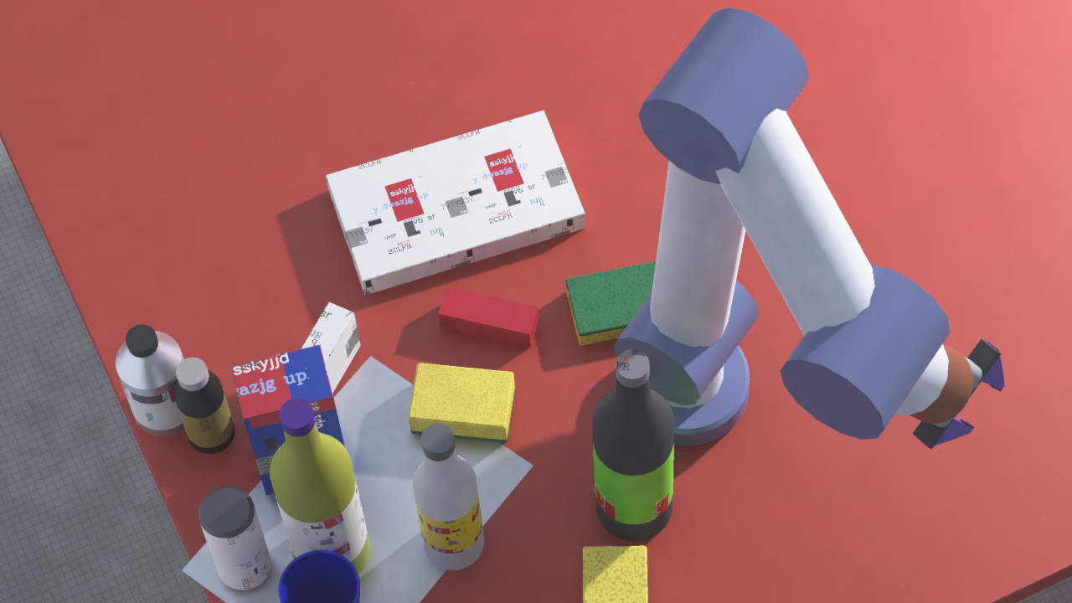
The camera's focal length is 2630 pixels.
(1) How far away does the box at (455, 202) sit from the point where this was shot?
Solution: 2.74 metres
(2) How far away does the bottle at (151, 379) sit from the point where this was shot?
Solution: 2.56 metres
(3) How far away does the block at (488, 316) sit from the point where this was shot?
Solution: 2.68 metres
